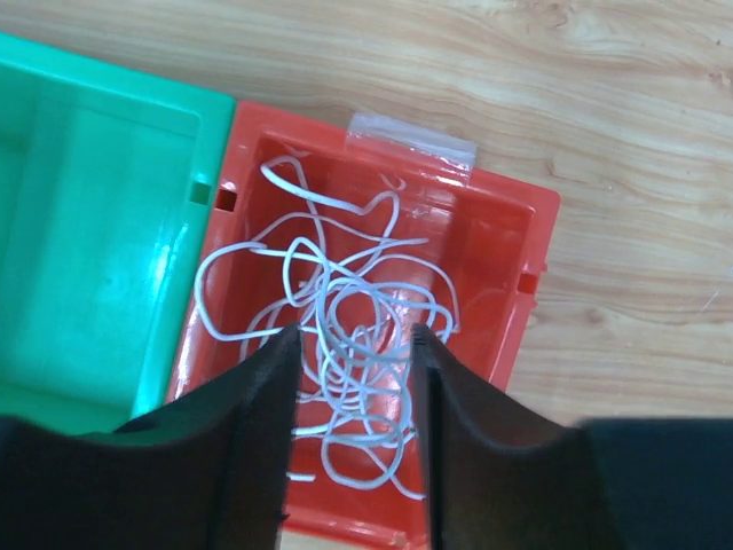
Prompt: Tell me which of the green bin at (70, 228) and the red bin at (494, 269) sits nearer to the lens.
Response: red bin

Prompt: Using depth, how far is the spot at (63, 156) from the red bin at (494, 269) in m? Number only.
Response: 0.210

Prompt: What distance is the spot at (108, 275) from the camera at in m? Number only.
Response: 0.247

